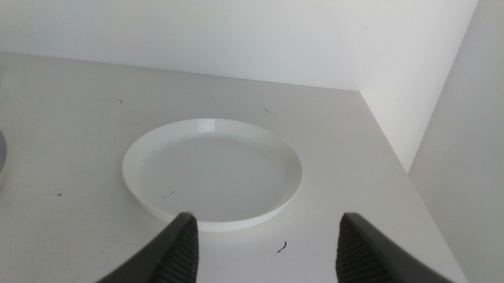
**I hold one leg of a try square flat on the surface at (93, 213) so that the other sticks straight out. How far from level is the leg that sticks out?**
Roughly 90 degrees

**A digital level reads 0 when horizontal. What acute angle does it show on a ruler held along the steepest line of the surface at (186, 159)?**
Roughly 1 degree

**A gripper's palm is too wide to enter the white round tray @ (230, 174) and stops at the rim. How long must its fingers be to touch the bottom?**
Roughly 17 mm

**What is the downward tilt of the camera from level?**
Roughly 31 degrees

